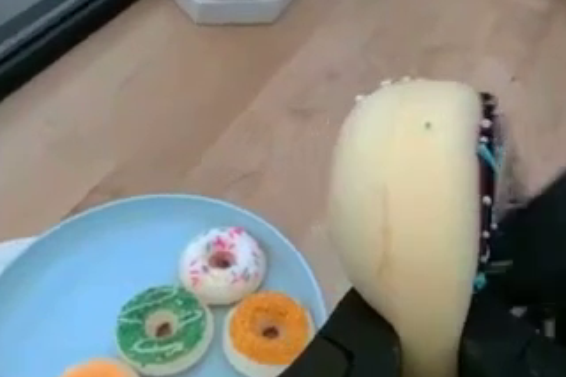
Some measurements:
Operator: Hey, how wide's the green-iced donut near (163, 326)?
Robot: 1.9 inches
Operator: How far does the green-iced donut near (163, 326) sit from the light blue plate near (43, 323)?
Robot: 2.7 inches
